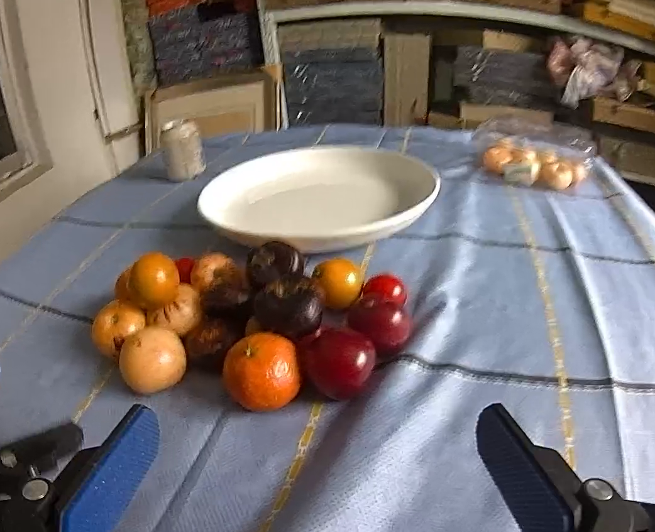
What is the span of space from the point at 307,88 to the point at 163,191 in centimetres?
107.1

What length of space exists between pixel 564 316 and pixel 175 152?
1.792 feet

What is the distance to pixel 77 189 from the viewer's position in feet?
4.320

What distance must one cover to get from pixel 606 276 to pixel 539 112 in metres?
1.175

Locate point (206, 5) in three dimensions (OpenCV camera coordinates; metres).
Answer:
(-0.529, -1.196, 1.400)

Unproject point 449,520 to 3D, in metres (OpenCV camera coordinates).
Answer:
(0.060, 0.120, 0.148)

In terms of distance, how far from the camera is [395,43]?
124.4cm

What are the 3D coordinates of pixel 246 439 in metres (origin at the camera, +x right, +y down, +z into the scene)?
(-0.046, 0.097, 0.197)

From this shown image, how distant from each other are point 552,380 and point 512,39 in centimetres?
141.8

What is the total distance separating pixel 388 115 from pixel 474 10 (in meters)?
0.544

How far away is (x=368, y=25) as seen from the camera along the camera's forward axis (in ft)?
4.038

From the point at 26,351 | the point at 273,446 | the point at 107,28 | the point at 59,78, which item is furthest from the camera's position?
the point at 107,28

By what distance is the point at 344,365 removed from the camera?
0.663ft

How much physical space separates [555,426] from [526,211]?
0.951ft

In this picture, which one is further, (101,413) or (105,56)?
(105,56)

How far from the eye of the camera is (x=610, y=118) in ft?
3.210

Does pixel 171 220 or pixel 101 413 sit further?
pixel 171 220

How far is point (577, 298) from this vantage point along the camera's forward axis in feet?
0.894

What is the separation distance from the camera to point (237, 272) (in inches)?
11.63

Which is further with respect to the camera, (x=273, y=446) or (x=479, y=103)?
(x=479, y=103)

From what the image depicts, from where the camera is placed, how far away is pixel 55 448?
123 millimetres

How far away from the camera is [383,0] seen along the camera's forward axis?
1129 millimetres

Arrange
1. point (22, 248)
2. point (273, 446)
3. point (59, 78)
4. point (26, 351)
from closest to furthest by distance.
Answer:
1. point (273, 446)
2. point (26, 351)
3. point (22, 248)
4. point (59, 78)
